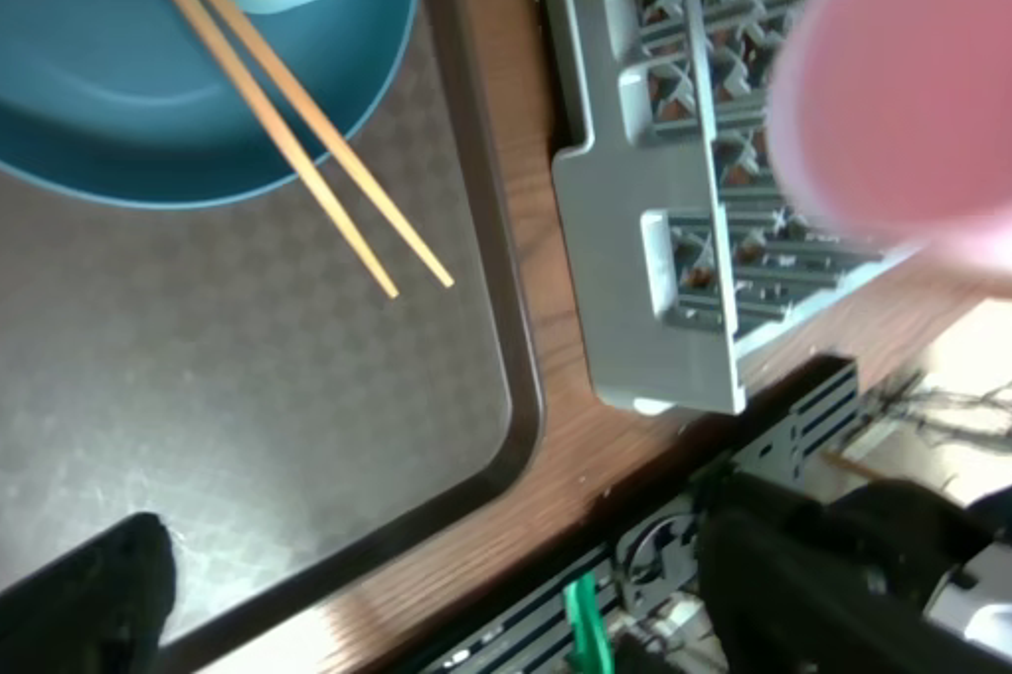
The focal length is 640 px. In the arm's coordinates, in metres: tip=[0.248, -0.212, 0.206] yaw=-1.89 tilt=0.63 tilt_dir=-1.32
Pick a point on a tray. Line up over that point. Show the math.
Tray: at (97, 364)
Where the gripper would land: (169, 339)
Error right in the picture ≈ -0.028 m
Error up in the picture ≈ -0.008 m
Picture right, in the arm's axes = (cos(yaw), sin(yaw)) = (cos(-1.89), sin(-1.89)) = (-0.314, -0.949)
Picture up, in the arm's axes = (-sin(yaw), cos(yaw)) = (0.949, -0.314)
Move = error right · picture right + error up · picture up = -0.028 · (-0.314, -0.949) + (-0.008) · (0.949, -0.314) = (0.001, 0.029) m
Target = tip + move = (0.248, -0.212) + (0.001, 0.029) = (0.249, -0.183) m
Distance to move = √(0.001² + 0.029²) = 0.029 m
Lined up already (within 0.02 m)? 0.029 ≥ 0.02, so no
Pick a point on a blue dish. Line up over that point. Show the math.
Blue dish: at (40, 54)
Where the gripper would land: (169, 339)
Error right in the picture ≈ -0.042 m
Error up in the picture ≈ 0.111 m
Picture right, in the arm's axes = (cos(yaw), sin(yaw)) = (cos(-1.89), sin(-1.89)) = (-0.314, -0.949)
Picture up, in the arm's axes = (-sin(yaw), cos(yaw)) = (0.949, -0.314)
Move = error right · picture right + error up · picture up = -0.042 · (-0.314, -0.949) + 0.111 · (0.949, -0.314) = (0.119, 0.005) m
Target = tip + move = (0.248, -0.212) + (0.119, 0.005) = (0.367, -0.207) m
Distance to move = √(0.119² + 0.005²) = 0.119 m
Lined up already (within 0.02 m)? 0.119 ≥ 0.02, so no
